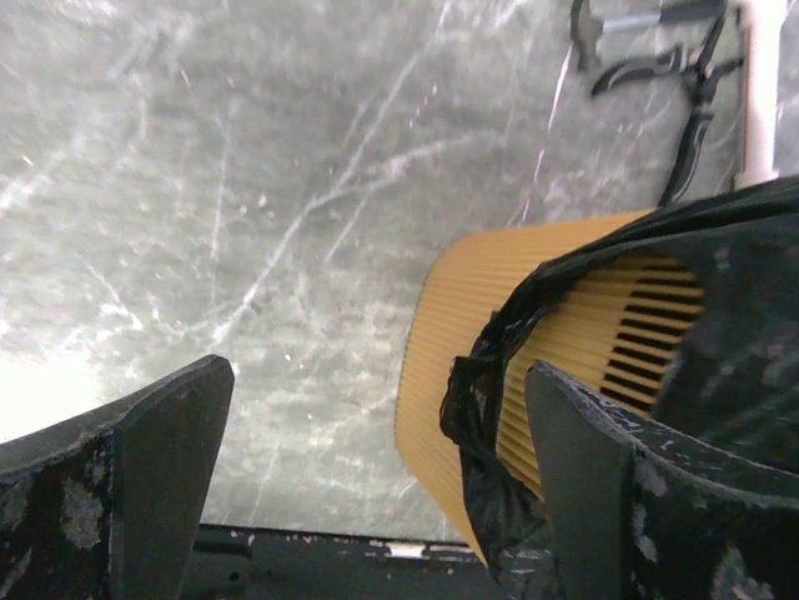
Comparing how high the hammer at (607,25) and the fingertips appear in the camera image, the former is higher.
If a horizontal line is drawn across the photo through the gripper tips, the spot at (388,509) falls below it.
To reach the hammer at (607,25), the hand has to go right.
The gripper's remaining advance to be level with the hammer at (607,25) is 35.4 cm.
